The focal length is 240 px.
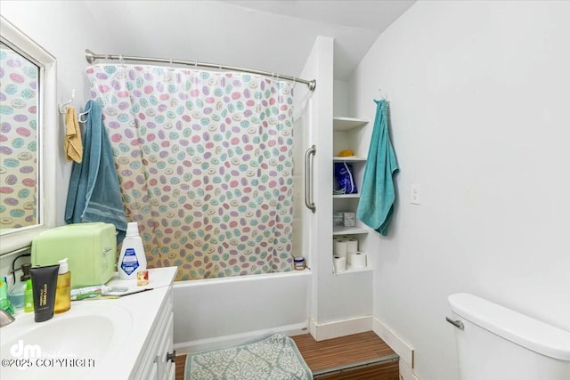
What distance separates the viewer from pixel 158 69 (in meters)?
1.50

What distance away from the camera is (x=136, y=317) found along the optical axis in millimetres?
724

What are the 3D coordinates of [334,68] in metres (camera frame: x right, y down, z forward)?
(0.43, -1.06, 2.04)

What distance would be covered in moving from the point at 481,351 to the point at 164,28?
245 centimetres

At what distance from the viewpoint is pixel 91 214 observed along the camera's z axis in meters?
1.24

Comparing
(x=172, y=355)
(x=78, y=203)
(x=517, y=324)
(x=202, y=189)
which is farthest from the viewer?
(x=202, y=189)

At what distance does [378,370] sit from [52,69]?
2.35 m

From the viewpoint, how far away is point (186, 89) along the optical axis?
5.09 feet

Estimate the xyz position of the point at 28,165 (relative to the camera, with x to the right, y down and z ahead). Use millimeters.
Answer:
(-1028, -97, 945)

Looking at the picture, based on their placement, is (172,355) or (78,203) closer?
(172,355)

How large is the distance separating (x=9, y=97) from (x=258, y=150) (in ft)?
3.80

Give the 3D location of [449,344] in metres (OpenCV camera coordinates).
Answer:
(0.83, 0.78, 1.18)

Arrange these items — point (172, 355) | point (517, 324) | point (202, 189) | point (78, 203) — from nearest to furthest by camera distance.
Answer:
point (517, 324), point (172, 355), point (78, 203), point (202, 189)

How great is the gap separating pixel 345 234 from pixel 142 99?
170cm

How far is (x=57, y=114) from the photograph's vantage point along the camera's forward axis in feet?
3.58

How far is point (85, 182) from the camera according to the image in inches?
49.8

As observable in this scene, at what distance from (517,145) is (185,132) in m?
1.70

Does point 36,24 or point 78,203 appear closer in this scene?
point 36,24

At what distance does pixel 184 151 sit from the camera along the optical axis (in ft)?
5.12

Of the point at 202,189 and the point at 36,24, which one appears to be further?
the point at 202,189

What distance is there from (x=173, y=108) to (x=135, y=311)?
1233 millimetres

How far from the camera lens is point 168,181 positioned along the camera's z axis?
154 centimetres

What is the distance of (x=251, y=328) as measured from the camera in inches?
64.1
